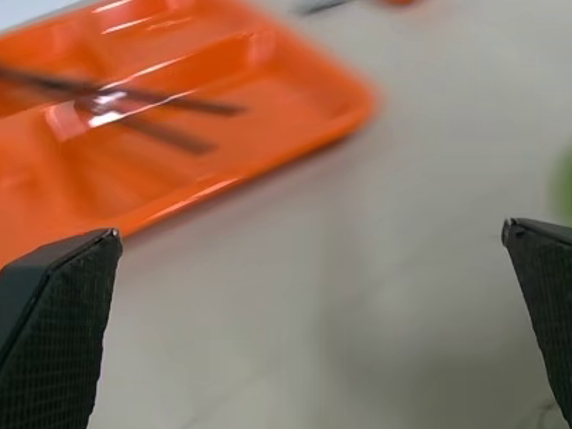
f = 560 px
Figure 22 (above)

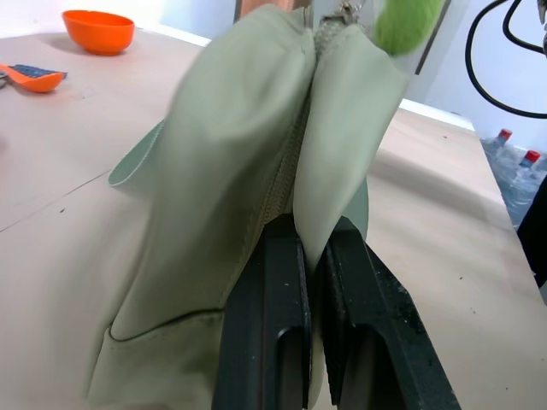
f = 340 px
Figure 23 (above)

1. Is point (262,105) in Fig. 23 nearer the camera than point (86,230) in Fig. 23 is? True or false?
True
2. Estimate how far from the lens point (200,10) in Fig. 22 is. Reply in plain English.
The range from the camera to point (200,10) in Fig. 22 is 42.7 centimeters.
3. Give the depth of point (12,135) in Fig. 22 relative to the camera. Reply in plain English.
Point (12,135) in Fig. 22 appears at a camera distance of 30.0 centimeters.
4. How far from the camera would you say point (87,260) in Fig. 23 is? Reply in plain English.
Point (87,260) in Fig. 23 sits 21.4 centimeters from the camera.
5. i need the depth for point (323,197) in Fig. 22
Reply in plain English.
The image puts point (323,197) in Fig. 22 at a depth of 28.1 centimeters.
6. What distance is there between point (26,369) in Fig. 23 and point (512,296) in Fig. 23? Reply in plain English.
The estimated distance from point (512,296) in Fig. 23 to point (26,369) in Fig. 23 is 33.5 centimeters.
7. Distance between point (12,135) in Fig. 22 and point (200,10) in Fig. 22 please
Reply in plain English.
The segment joining point (12,135) in Fig. 22 and point (200,10) in Fig. 22 has a length of 19.1 centimeters.
